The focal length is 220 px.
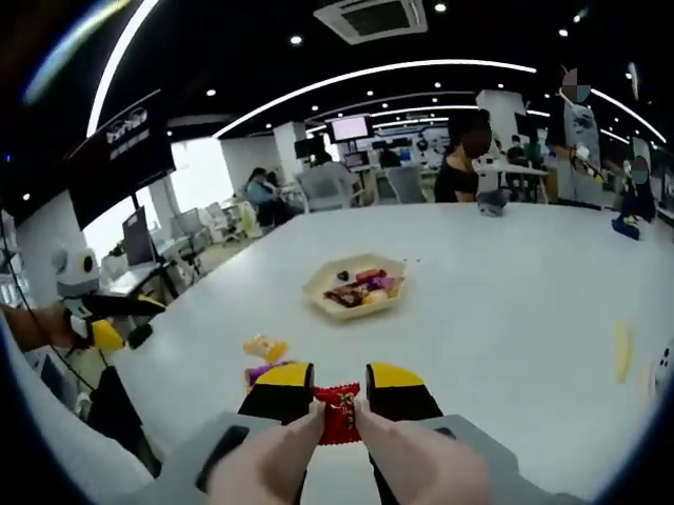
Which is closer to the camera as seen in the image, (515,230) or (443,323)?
(443,323)

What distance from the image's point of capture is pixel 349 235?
784 mm

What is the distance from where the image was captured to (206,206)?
3.997m

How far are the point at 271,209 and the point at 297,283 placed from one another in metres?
2.333

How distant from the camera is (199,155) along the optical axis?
415.6 centimetres

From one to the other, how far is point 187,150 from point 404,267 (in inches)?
223.21

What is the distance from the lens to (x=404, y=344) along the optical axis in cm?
30.5

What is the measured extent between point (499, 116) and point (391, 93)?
8.691ft

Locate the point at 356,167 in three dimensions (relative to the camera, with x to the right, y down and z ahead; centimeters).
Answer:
(20.6, -122.9, 277.0)

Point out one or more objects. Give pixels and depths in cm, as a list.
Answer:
- red-wrapped candy (339, 413): 10.1 cm
- bench (506, 315): 28.9 cm

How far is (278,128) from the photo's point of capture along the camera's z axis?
5427 mm

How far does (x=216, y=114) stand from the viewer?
326.6cm

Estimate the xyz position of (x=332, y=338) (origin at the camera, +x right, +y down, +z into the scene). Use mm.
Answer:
(-14, 127, 351)

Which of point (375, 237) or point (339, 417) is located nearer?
point (339, 417)

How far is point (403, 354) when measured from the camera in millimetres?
289

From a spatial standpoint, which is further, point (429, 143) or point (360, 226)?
point (429, 143)

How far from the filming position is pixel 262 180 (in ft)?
8.802

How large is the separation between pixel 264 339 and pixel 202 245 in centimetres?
260.7
